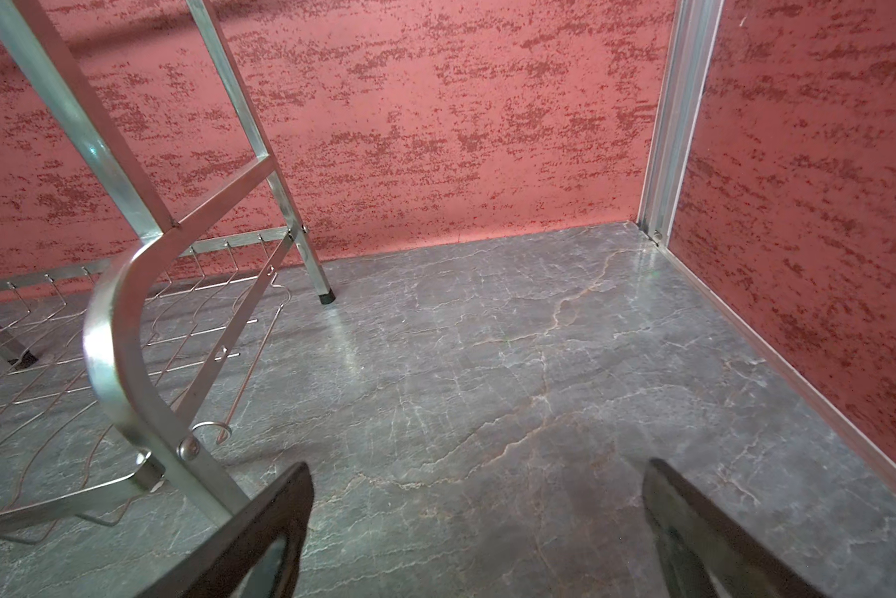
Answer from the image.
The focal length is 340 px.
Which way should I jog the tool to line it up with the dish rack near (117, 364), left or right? The answer is left.
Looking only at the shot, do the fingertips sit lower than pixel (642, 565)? No.
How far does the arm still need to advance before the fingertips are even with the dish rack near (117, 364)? 4.4 centimetres from the fingertips.
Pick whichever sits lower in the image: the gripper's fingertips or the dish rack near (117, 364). In the image, the gripper's fingertips appear lower than the dish rack near (117, 364).
